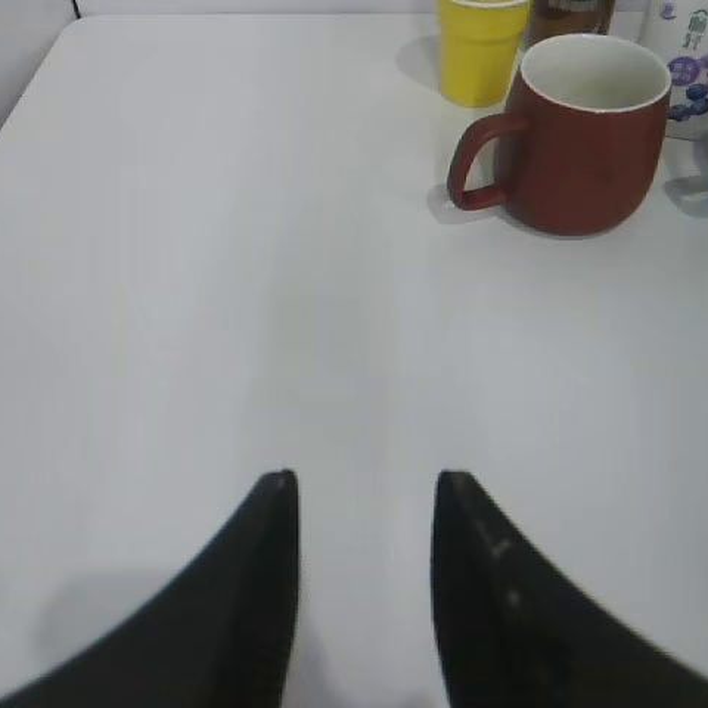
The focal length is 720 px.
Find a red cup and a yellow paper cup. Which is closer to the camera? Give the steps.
Red cup: pixel (580, 124), depth ~ 36.4 cm
Yellow paper cup: pixel (483, 33), depth ~ 46.5 cm
Depths: 36.4 < 46.5
Closer to the camera: red cup
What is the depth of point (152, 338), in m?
0.376
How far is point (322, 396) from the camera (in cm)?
34.9
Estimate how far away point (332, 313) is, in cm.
38.4
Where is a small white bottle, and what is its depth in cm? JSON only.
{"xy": [695, 36], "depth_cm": 42.8}
